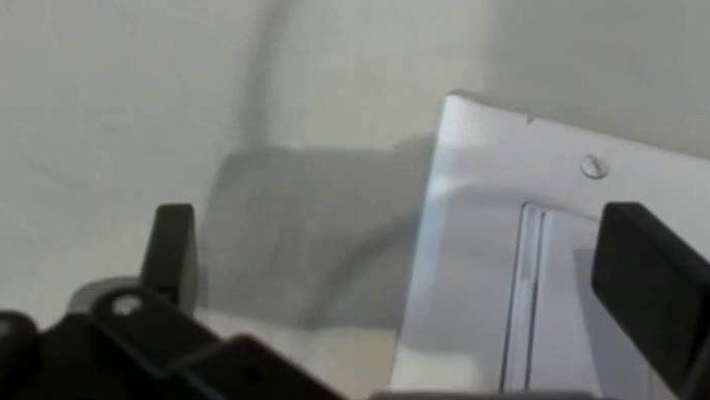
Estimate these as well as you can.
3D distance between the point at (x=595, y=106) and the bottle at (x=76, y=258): not in frame
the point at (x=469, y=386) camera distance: 173mm
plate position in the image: (x=469, y=244)
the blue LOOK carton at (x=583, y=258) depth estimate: blue LOOK carton not found
